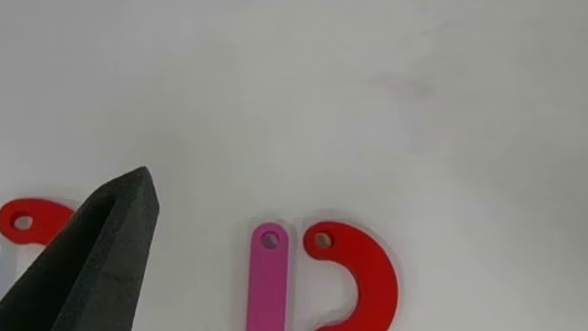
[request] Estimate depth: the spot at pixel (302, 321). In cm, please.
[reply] I'd estimate 33.8 centimetres.
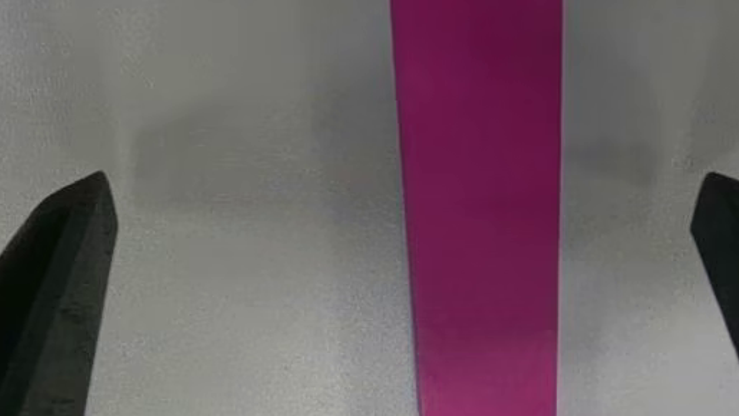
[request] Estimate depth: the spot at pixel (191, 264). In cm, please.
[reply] I'd estimate 13.4 centimetres.
